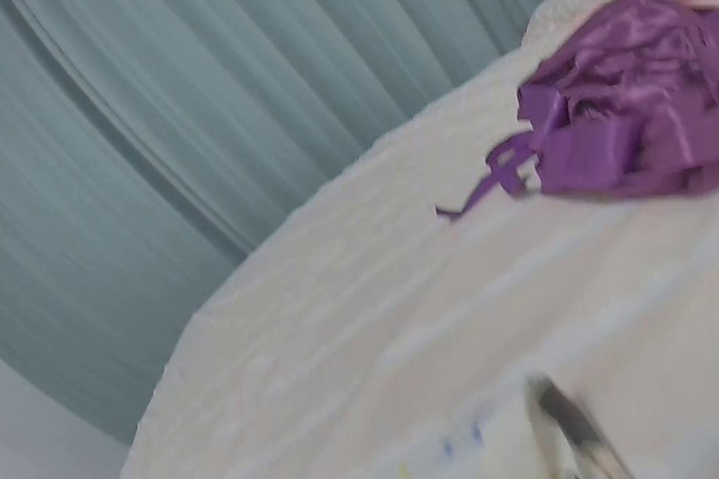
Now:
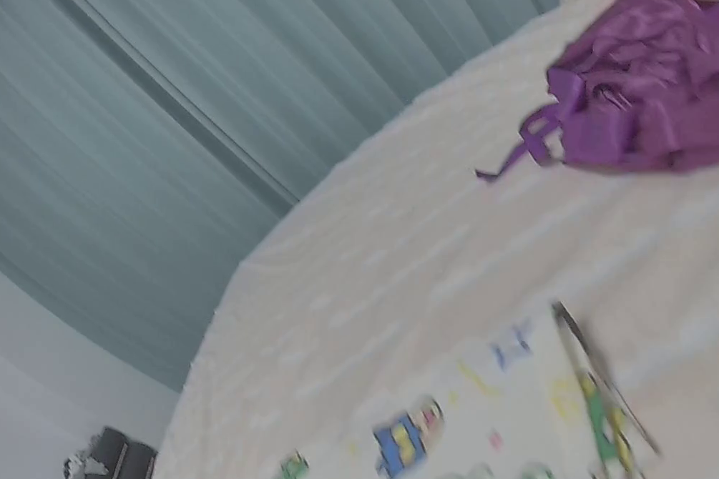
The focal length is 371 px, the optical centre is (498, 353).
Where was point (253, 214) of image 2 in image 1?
[212, 265]
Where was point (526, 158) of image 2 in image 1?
[495, 191]
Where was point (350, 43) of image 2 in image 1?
[312, 87]
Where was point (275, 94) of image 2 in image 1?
[234, 137]
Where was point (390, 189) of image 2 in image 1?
[344, 234]
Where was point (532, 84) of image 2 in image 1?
[497, 117]
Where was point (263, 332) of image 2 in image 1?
[203, 395]
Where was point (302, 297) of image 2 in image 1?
[245, 356]
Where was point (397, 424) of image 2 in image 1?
out of view
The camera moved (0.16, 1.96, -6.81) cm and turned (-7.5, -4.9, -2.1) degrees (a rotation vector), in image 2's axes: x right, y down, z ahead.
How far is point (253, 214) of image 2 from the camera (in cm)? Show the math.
Match in image 1: (212, 265)
Lens distortion: too large to triangulate
Estimated depth ≈ 135.3 cm
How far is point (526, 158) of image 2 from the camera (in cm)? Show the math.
Match in image 1: (495, 191)
Lens distortion: too large to triangulate
Estimated depth ≈ 36.9 cm
